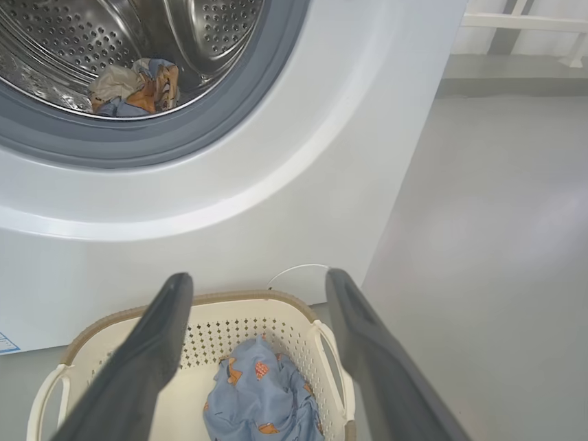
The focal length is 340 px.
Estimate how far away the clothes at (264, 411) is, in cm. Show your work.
Actual span ≈ 12.9 cm
Opposite edges: (210, 439), (310, 389)
Apparent span = sqrt((310 - 210)^2 + (439 - 389)^2) = 112 px
Depth = focal length * actual span / apparent span = 340 * 12.9 / 112 = 39.2 cm
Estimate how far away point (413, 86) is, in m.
0.295
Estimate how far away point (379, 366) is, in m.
0.069
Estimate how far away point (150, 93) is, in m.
0.477
